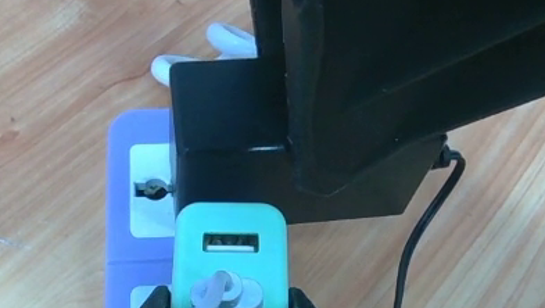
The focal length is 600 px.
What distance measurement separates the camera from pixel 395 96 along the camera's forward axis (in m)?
0.13

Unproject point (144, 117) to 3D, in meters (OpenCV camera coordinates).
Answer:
(-0.043, -0.012, 0.200)

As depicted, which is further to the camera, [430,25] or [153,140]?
[153,140]

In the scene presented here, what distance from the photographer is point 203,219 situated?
13.5 centimetres

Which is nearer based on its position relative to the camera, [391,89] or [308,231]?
[391,89]

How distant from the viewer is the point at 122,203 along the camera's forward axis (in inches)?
7.23

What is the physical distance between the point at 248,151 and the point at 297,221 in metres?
0.04

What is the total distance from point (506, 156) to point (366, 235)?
7.1 centimetres

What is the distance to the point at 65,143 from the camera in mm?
229

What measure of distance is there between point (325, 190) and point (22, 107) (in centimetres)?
14.2

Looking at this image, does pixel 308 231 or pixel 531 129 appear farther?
pixel 531 129

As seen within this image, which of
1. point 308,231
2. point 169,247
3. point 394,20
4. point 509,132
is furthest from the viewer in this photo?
point 509,132

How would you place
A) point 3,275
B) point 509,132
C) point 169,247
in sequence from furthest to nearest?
point 509,132
point 3,275
point 169,247

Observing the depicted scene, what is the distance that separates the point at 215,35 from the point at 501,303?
0.480 feet

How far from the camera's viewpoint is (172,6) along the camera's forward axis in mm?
272

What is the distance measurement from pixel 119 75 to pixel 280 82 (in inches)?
4.50

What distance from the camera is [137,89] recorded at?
246mm

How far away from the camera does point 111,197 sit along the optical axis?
0.606 feet

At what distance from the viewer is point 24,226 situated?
20.8cm

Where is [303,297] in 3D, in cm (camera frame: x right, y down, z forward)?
(0.7, 3.3, 13.4)

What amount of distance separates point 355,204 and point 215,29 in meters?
0.10

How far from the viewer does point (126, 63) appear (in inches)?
9.93

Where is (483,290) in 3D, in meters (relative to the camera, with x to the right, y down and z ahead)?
(0.076, 0.050, 0.217)
